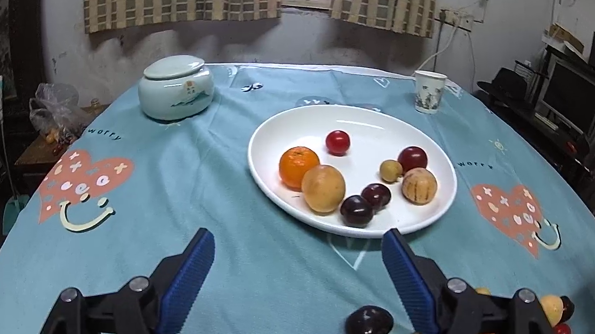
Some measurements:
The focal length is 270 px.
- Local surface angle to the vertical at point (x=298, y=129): 60°
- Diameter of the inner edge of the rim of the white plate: 242 mm
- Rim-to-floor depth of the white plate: 30 mm
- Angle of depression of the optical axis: 38°
